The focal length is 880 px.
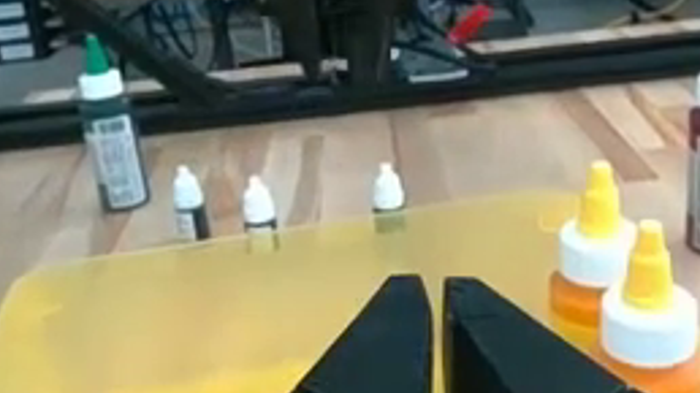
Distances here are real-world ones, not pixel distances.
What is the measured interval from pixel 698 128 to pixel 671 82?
0.32 metres

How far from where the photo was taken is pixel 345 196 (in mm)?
596

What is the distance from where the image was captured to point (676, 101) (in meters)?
0.70

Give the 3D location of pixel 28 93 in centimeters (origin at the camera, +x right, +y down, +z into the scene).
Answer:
(-30.7, -9.9, 84.8)

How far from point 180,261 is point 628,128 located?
392mm

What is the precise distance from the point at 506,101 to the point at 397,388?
0.69 metres

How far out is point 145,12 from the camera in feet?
5.75

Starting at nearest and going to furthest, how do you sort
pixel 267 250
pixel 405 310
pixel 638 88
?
1. pixel 405 310
2. pixel 267 250
3. pixel 638 88

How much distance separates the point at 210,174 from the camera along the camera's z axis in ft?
2.17

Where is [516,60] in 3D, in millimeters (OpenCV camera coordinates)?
(152, -123, 799)

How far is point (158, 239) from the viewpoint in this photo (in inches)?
22.43

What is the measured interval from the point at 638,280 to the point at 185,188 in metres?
0.35

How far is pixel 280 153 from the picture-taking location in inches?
27.14

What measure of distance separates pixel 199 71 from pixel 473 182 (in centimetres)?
30.1

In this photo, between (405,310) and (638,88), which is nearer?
(405,310)

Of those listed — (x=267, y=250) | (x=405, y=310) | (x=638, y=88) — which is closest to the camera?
(x=405, y=310)

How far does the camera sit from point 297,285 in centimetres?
40.9

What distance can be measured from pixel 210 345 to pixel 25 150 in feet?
1.41

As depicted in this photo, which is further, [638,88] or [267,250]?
[638,88]

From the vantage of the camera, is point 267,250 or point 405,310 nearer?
point 405,310

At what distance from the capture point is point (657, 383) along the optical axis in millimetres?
247

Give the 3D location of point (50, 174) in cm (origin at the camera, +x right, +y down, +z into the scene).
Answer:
(-23.7, -1.8, 70.3)

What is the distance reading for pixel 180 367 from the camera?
415 mm
